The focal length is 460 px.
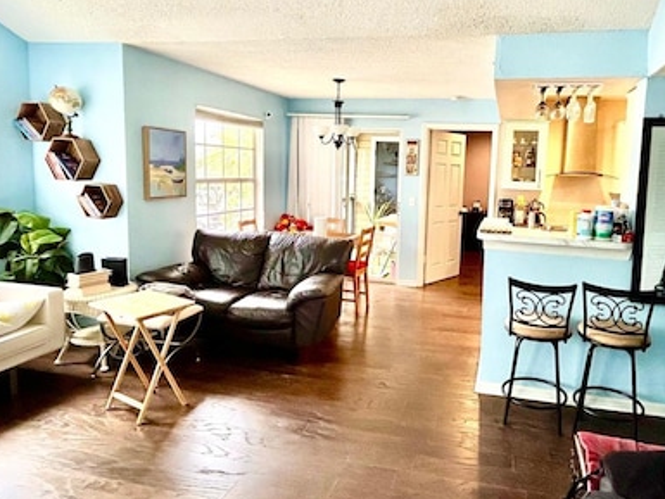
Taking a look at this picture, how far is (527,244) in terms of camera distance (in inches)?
112

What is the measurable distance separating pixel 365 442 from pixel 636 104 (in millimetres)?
2768

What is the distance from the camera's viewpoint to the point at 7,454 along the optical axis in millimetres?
2812

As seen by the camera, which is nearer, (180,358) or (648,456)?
(648,456)

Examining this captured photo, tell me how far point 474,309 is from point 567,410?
219 cm

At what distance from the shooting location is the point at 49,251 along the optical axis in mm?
4085

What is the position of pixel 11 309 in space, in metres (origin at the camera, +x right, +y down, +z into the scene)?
(-1.98, 0.36, 3.43)

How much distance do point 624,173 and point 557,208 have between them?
109 cm

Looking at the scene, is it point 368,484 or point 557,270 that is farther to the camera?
point 557,270

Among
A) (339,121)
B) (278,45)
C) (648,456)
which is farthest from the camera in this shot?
(339,121)

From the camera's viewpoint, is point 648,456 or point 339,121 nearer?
point 648,456

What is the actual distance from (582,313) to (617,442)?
1.33 m

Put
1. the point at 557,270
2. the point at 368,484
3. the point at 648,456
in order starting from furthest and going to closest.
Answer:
the point at 557,270, the point at 368,484, the point at 648,456

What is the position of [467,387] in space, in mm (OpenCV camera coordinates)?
(990, 984, 3245)

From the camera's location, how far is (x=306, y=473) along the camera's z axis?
2.44m

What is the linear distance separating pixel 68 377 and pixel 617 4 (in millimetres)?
4419

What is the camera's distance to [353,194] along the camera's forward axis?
6410 millimetres

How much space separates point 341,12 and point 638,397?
318 cm

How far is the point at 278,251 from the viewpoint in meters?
4.59

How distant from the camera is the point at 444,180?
6.04 m

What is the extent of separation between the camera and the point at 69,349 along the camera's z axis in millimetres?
4318

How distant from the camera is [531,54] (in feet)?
9.05

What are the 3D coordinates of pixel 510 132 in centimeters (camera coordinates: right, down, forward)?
(225, -148, 537)
